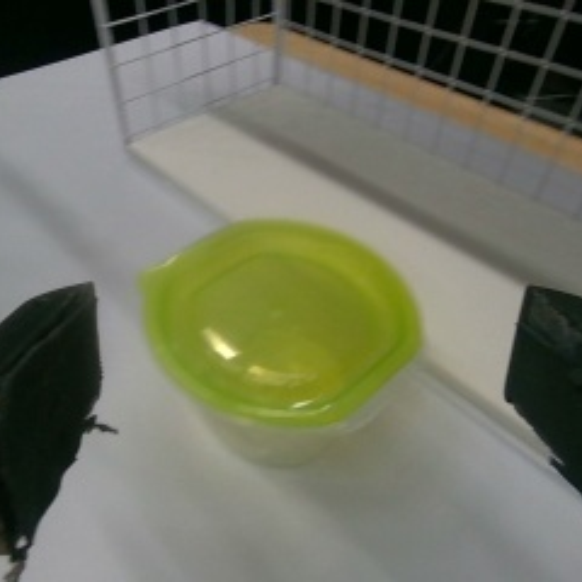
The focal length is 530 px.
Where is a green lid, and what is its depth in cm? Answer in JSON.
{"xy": [282, 321], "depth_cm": 20.8}
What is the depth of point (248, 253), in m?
0.23
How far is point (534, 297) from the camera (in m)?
0.09
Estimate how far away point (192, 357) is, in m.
0.19
